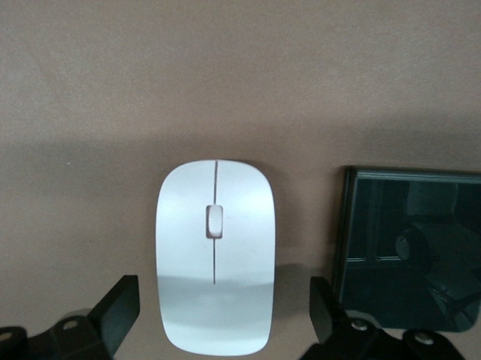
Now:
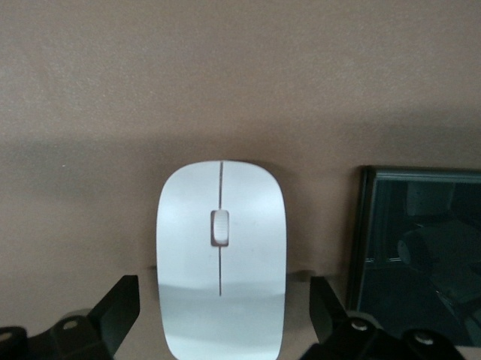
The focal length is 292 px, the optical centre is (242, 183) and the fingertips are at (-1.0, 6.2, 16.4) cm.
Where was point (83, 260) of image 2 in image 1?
[86, 252]
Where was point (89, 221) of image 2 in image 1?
[92, 215]
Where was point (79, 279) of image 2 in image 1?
[81, 270]
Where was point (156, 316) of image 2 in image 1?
[155, 306]
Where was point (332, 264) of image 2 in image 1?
[318, 257]
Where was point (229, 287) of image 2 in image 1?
[222, 276]
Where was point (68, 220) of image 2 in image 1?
[71, 214]
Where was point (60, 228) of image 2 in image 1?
[64, 222]
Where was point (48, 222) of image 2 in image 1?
[53, 216]
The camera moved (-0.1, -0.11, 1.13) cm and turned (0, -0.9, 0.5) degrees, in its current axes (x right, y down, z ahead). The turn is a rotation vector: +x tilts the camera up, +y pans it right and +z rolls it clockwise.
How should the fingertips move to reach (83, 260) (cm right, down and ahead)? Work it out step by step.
In image 1: (86, 252)
Lens distortion: small
Without the rotation = (86, 252) rotated by (0, 0.9, -0.5) degrees = (92, 253)
Disparity in x = 92 − 83 = 9 px, too small to triangulate
Estimated depth ≈ 15.3 cm
Right of the camera = (x − centre x) × depth ÷ focal length = (83 − 242) × 15.3 ÷ 292 = -8.3 cm
Down from the camera = (y − centre y) × depth ÷ focal length = (260 − 183) × 15.3 ÷ 292 = 4.0 cm
From the fingertips = (right, down, depth) − fingertips = (-8.3, 4.0, 15.3) − (-1.0, 6.2, 16.4) = (-7.3, -2.2, -1.1) cm
If I closed now, would that point be between the fingertips? no
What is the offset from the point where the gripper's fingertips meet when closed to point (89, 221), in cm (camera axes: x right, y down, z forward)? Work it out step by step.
In image 1: (92, 215)
Lens distortion: small
Without the rotation = (92, 215) rotated by (0, 0.9, -0.5) degrees = (98, 216)
Disparity in x = 98 − 89 = 9 px, too small to triangulate
Estimated depth ≈ 14.7 cm
Right of the camera = (x − centre x) × depth ÷ focal length = (89 − 242) × 14.7 ÷ 292 = -7.7 cm
Down from the camera = (y − centre y) × depth ÷ focal length = (221 − 183) × 14.7 ÷ 292 = 1.9 cm
From the fingertips = (right, down, depth) − fingertips = (-7.7, 1.9, 14.7) − (-1.0, 6.2, 16.4) = (-6.7, -4.3, -1.7) cm
If I closed now, would that point be between the fingertips? no
